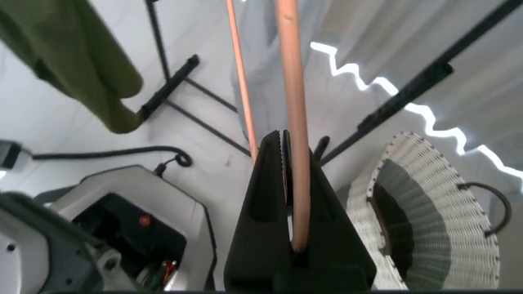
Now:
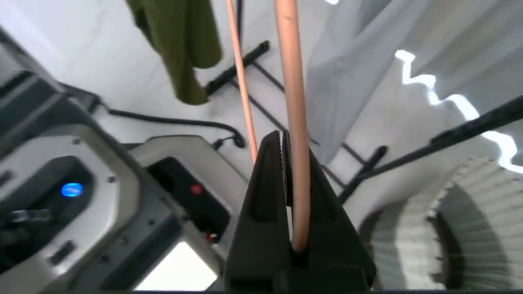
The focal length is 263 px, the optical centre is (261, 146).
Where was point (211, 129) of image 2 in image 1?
[153, 154]
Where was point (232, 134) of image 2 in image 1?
[175, 154]
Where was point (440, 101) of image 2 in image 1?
[367, 86]
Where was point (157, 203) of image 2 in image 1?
[73, 259]
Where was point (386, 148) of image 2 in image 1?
[328, 137]
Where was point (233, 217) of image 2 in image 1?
[189, 241]
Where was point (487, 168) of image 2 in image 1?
[409, 141]
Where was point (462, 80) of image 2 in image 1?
[381, 64]
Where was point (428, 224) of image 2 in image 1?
[369, 204]
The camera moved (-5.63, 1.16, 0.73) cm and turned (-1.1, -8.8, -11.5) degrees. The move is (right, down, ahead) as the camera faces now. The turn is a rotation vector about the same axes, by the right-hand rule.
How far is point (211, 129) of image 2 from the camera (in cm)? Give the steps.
Same point in image 1: (153, 154)
Lens distortion: small
With the camera's turn undone = (153, 154) rotated by (1.1, 8.8, 11.5) degrees = (198, 132)
Shift in x = 198 − 211 = -13 px
Pixels from centre = 198 − 261 = -63 px
Depth = (focal length × move right − pixels from centre × move ahead) ÷ shift = (263 × (-5.63) − (-63) × 0.73) ÷ (-13) = (-1480.69 − (-45.99)) ÷ (-13) = -1434.7 ÷ (-13) = 110.4 cm
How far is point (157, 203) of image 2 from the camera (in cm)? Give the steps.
Same point in image 1: (73, 259)
Lens distortion: too large to triangulate
Depth by eye ≈ 29.0 cm
